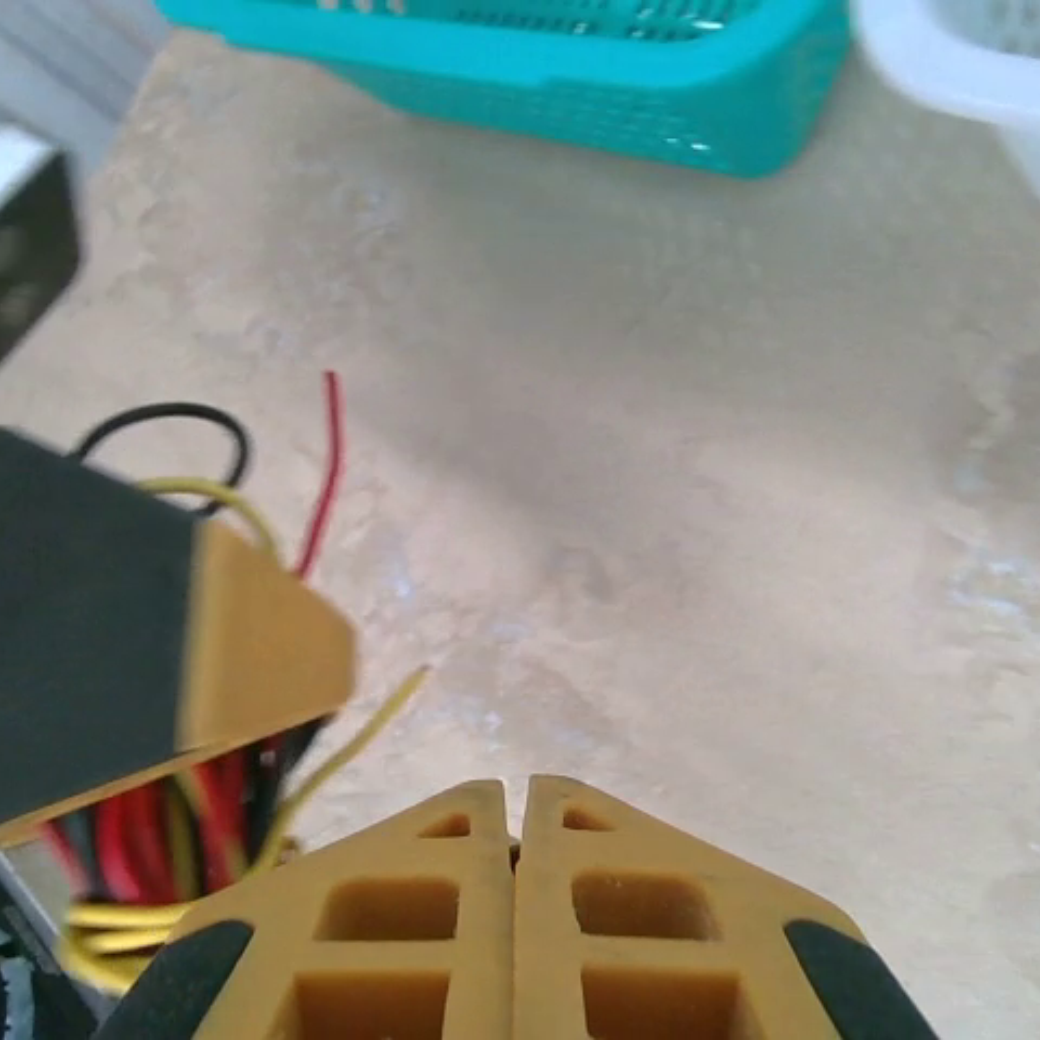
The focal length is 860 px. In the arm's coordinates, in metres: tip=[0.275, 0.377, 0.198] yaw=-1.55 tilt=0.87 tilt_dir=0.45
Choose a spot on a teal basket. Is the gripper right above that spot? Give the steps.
Teal basket: pixel (709, 85)
Spot straight below the gripper: (797, 795)
Gap right in the image ≈ 0.012 m, after correcting for the viewing angle (in raw pixels, the point is left of the landing spot)
Gap up in the image ≈ 0.158 m
Image right, in the arm's axes = (cos(yaw), sin(yaw)) = (cos(-1.55), sin(-1.55)) = (0.021, -1.000)
Image up, in the arm's axes = (-sin(yaw), cos(yaw)) = (1.000, 0.021)
Move = gap right * image right + gap up * image up = 0.012 * (0.021, -1.000) + 0.158 * (1.000, 0.021) = (0.158, -0.009) m
New position = tip + move = (0.275, 0.377) + (0.158, -0.009) = (0.433, 0.368) m
Length of the move = sqrt(0.158^2 + (-0.009)^2) = 0.158 m
Lined up (within 0.02 m)? 0.158 >= 0.02, so no
